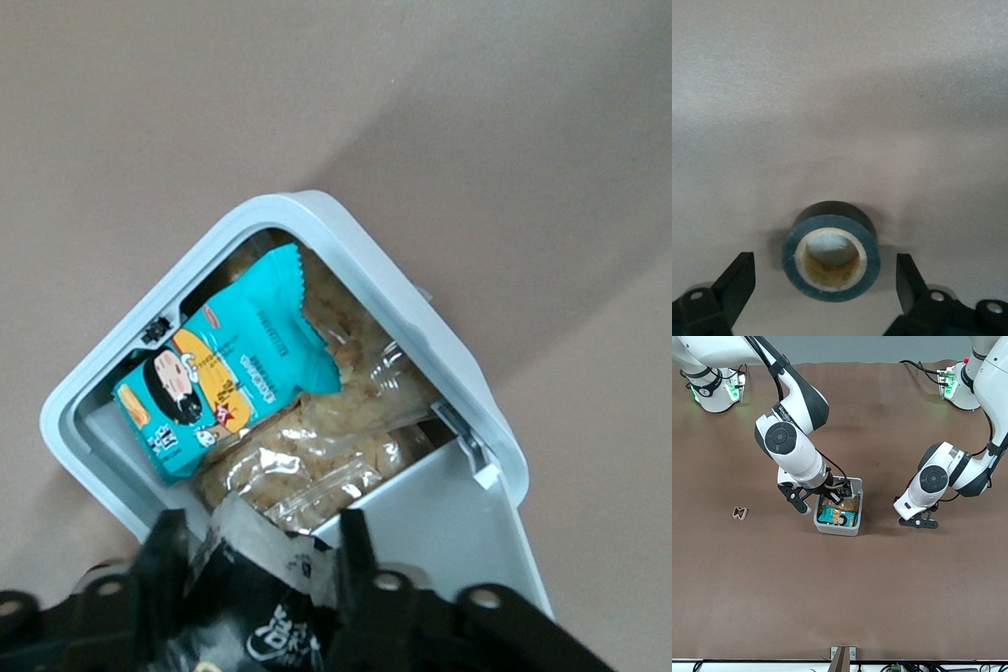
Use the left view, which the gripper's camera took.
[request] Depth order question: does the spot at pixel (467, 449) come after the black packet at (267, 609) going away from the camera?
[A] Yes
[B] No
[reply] [A]
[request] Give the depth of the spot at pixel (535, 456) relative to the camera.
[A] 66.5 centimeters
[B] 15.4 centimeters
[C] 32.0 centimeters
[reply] [C]
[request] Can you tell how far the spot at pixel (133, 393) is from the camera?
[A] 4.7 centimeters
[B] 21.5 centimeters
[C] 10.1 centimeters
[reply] [B]
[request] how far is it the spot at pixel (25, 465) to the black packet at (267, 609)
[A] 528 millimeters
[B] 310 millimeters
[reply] [B]
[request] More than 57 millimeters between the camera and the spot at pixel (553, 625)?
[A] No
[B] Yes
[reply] [B]
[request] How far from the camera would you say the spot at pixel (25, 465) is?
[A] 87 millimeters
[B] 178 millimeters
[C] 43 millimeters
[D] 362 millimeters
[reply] [D]
